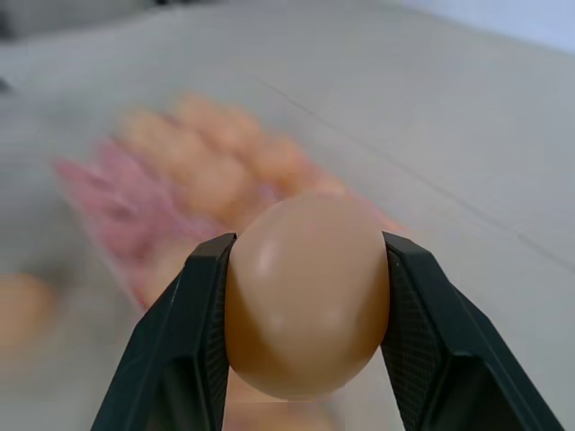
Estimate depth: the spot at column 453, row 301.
about 6cm
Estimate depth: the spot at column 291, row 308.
about 7cm
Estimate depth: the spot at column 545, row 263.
about 22cm
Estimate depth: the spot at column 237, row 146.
about 23cm
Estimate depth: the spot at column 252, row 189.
about 21cm
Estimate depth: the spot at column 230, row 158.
about 22cm
